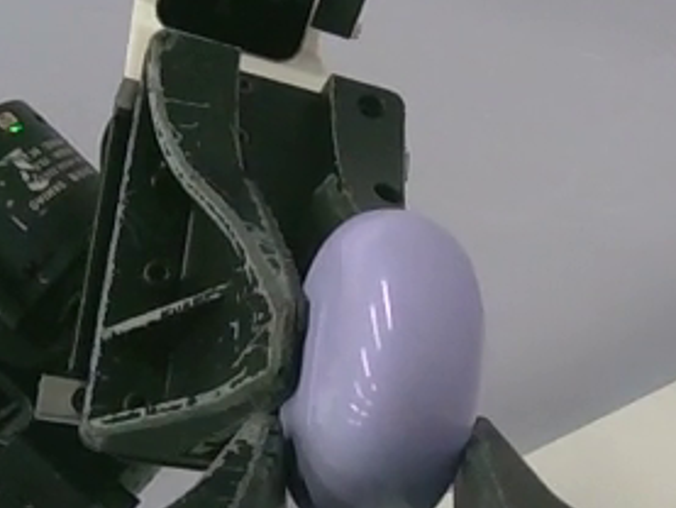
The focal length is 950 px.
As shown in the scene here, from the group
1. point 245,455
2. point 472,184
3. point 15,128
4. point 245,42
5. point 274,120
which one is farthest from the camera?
point 472,184

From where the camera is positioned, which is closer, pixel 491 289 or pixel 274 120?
pixel 274 120

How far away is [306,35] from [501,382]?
546mm

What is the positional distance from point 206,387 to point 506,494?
0.269ft

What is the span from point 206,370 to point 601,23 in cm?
60.2

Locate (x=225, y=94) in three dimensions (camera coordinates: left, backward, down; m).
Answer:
(0.026, -0.223, -0.036)

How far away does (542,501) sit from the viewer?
0.348ft

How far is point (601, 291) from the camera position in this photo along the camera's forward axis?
760 millimetres

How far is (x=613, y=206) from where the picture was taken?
2.438 ft

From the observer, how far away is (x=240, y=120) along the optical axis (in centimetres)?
23.9

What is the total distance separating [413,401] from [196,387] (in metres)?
0.074

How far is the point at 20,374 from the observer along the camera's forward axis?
0.320 metres

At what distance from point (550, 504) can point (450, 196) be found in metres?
0.632

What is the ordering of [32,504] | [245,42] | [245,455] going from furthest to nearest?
[32,504] > [245,42] > [245,455]

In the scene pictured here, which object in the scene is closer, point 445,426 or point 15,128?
point 445,426

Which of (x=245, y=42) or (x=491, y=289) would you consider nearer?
(x=245, y=42)

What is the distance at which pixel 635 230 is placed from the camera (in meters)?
0.750

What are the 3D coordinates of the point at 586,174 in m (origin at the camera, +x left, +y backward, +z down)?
(-0.194, -0.735, -0.061)

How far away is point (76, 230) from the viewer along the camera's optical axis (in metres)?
0.291

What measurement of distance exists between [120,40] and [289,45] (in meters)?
0.428

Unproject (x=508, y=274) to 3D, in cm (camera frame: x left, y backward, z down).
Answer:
(-13.6, -75.0, 1.7)

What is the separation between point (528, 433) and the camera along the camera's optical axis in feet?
2.582

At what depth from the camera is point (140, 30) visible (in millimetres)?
262
